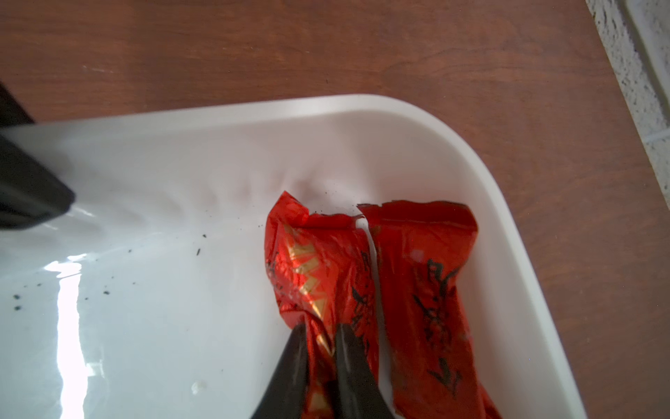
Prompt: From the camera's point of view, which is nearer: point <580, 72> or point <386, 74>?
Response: Point <386, 74>.

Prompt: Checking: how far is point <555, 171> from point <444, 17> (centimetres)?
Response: 14.6 cm.

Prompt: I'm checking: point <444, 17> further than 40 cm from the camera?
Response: Nope.

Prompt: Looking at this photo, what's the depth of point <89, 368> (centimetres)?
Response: 9.2 cm.

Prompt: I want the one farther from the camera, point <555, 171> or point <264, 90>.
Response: Point <555, 171>.

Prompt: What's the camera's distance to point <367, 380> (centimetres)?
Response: 6.7 cm.

